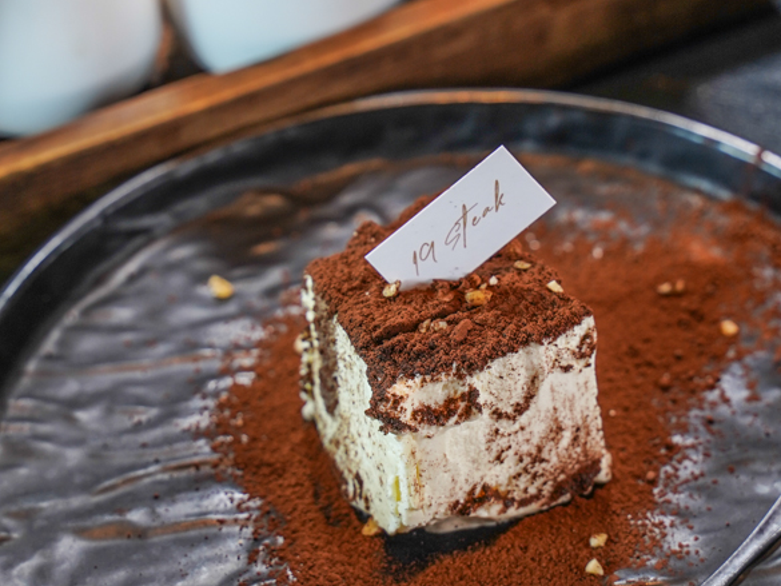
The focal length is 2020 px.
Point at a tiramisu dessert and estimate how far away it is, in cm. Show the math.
Location: (450, 387)
Edge pixels: (306, 329), (608, 451)
Apparent size = sqrt((608 - 306)^2 + (451 - 329)^2) = 326 px
Physical size ≈ 6.8 cm
Depth = focal length * physical size / apparent size = 2020 * 6.8 / 326 = 42.1 cm
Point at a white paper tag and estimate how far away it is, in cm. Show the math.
Location: (463, 223)
Edge pixels: (383, 275), (534, 179)
Apparent size = sqrt((534 - 383)^2 + (275 - 179)^2) = 179 px
Physical size ≈ 3.7 cm
Depth = focal length * physical size / apparent size = 2020 * 3.7 / 179 = 41.8 cm
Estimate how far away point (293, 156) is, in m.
0.505
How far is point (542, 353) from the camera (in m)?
0.414
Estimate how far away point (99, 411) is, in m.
0.452
